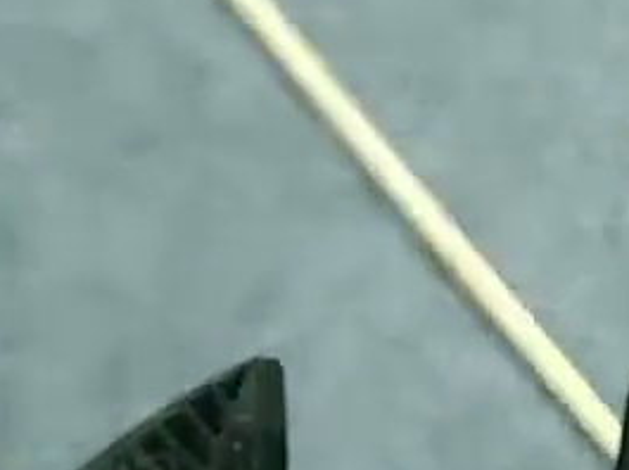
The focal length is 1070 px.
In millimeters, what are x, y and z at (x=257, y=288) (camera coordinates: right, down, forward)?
(-11, 10, 207)

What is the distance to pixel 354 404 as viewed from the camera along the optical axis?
0.678 ft

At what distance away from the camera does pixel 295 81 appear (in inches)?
8.35

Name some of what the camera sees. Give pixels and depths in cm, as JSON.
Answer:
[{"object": "loose chopstick", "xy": [361, 155], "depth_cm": 21.1}]

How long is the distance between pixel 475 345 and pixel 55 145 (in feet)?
0.29

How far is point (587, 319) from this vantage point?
8.35 inches

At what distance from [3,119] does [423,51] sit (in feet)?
0.27

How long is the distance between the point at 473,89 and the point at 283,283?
0.06 meters

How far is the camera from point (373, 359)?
0.21 metres

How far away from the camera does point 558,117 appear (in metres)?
0.22

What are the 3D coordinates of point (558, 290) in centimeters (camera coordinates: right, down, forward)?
(4.9, 1.1, 21.2)

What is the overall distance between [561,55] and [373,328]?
0.225ft

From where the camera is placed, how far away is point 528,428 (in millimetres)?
210

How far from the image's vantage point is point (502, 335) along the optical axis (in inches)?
8.31

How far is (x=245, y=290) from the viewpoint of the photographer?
0.21 meters
